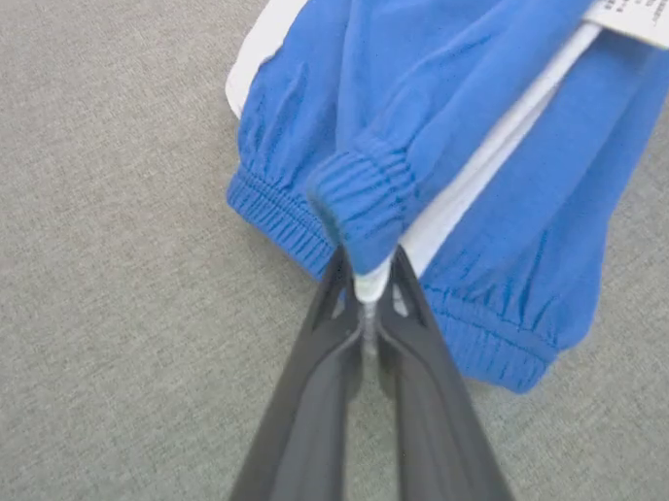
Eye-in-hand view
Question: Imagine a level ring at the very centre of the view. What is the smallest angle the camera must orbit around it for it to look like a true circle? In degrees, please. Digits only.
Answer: 23

